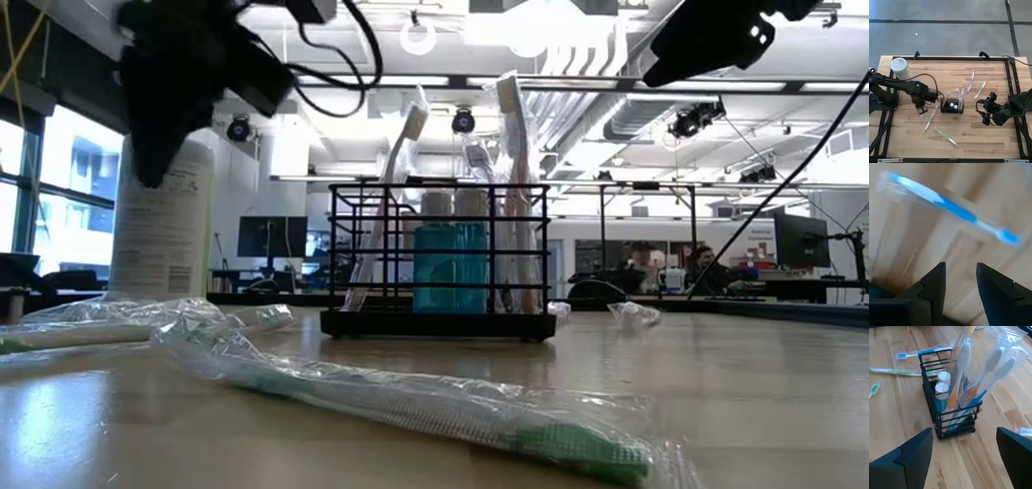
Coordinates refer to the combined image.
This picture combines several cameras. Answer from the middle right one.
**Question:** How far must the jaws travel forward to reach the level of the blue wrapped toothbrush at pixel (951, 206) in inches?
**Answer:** Approx. 4 in

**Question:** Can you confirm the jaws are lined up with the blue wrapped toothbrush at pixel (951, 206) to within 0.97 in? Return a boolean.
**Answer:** False

